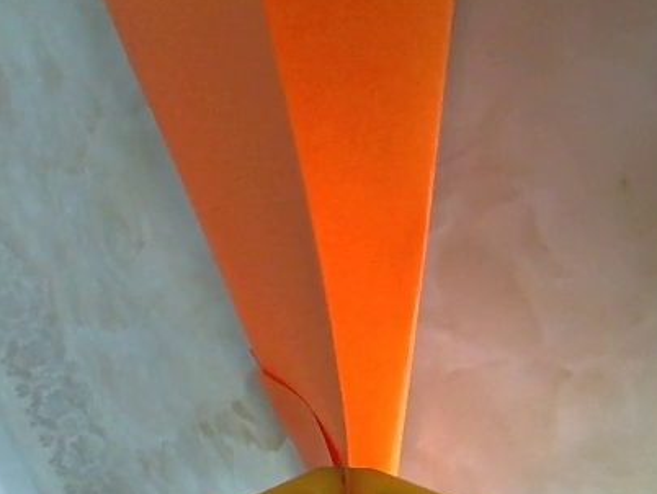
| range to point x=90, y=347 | 0.324 m |
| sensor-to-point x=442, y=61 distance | 0.109 m |
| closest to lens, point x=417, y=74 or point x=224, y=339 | point x=417, y=74 |
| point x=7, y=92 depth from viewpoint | 0.283 m |
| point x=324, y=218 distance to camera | 0.108 m |
